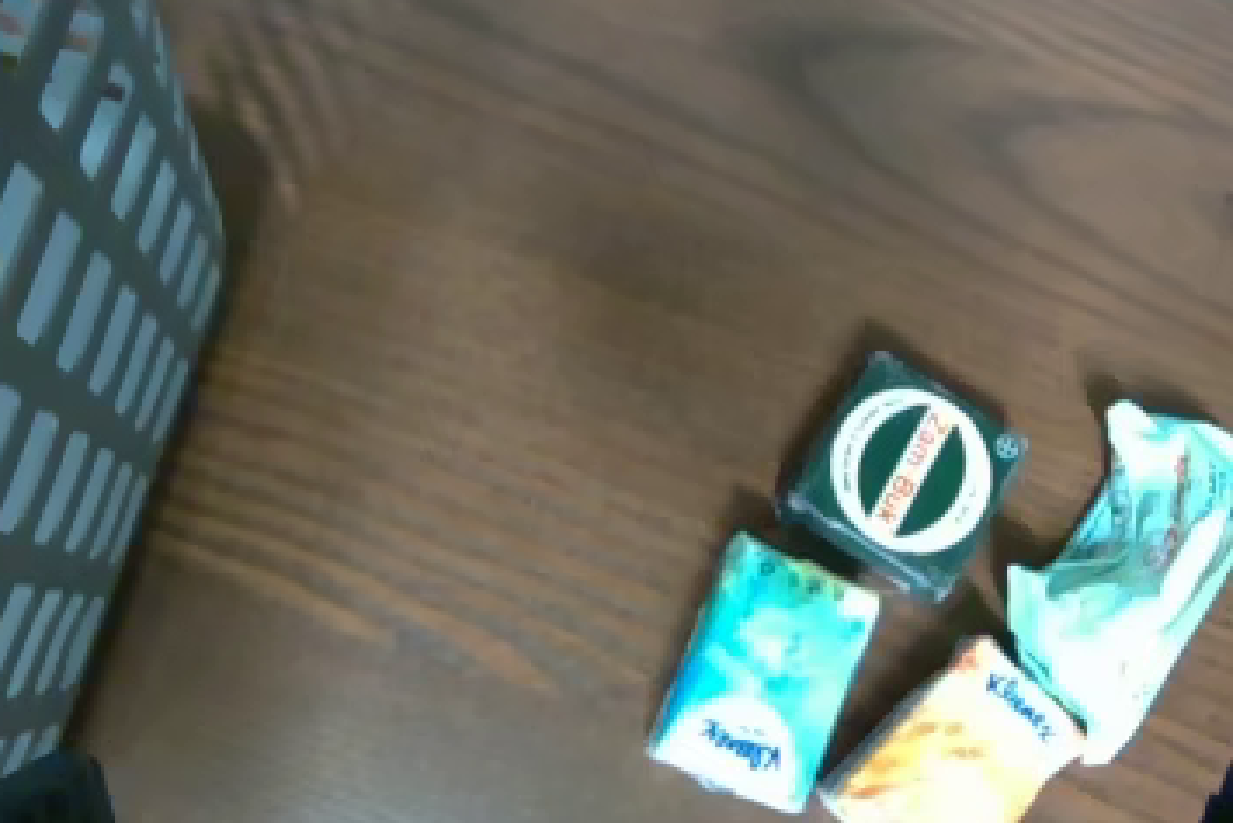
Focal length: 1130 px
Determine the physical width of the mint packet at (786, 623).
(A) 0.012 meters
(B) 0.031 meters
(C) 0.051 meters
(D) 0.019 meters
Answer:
C
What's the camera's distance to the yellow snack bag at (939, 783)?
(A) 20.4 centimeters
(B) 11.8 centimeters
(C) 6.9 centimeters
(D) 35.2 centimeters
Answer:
D
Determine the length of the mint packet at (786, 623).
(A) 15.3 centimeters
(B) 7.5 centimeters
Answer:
B
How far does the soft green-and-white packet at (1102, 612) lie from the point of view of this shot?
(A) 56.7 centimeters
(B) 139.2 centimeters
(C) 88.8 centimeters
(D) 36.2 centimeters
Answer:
D
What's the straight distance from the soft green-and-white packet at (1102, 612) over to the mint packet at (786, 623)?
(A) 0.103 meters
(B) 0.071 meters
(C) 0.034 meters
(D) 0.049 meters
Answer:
A
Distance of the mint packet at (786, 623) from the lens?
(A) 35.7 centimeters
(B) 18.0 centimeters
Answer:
A
